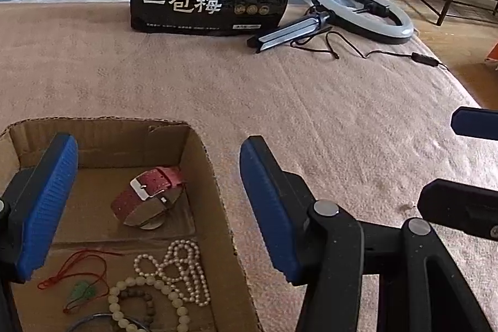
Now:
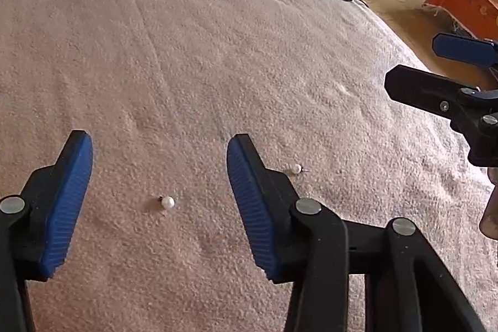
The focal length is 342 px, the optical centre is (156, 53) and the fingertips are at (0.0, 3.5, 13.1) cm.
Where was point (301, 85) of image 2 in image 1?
[409, 140]
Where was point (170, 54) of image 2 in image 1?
[318, 115]
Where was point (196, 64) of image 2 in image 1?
[338, 123]
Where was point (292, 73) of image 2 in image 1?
[402, 131]
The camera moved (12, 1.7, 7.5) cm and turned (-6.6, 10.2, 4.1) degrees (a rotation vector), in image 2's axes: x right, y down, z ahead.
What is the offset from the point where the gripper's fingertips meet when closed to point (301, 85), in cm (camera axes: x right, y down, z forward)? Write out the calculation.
Same point in image 1: (409, 140)
Lens distortion: too large to triangulate
Depth by eye ≈ 33.9 cm
Right of the camera ≈ 15.5 cm
Down from the camera ≈ 3.4 cm
From the fingertips = (right, down, depth) - fingertips = (15.5, 3.4, 33.9) - (0.0, 3.5, 13.1) = (15.5, -0.1, 20.8) cm
Between the fingers? no
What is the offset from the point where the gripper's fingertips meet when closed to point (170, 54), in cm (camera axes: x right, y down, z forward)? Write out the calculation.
Same point in image 1: (318, 115)
Lens distortion: too large to triangulate
Depth by eye ≈ 34.9 cm
Right of the camera = (x - centre x) × depth / focal length = (170 - 156) × 34.9 / 342 = 1.4 cm
Down from the camera = (y - centre y) × depth / focal length = (54 - 53) × 34.9 / 342 = 0.1 cm
From the fingertips = (right, down, depth) - fingertips = (1.4, 0.1, 34.9) - (0.0, 3.5, 13.1) = (1.4, -3.4, 21.8) cm
Between the fingers? no
